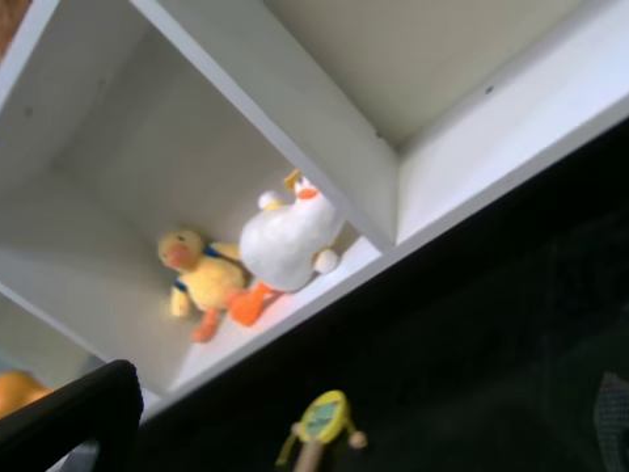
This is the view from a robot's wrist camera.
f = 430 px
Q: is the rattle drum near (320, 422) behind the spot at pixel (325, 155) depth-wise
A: Yes.
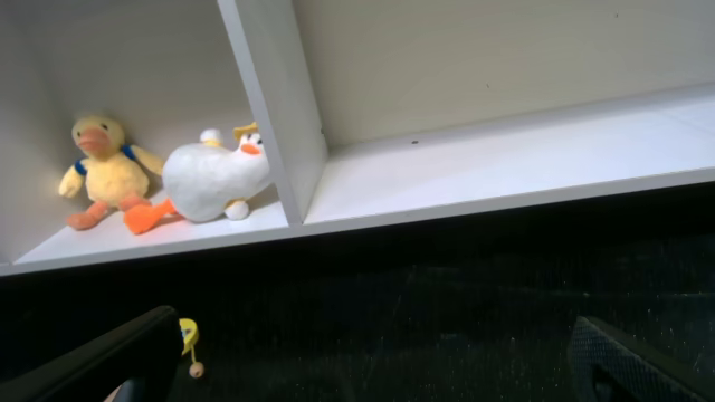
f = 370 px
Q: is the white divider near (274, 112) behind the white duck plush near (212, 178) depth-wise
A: No.
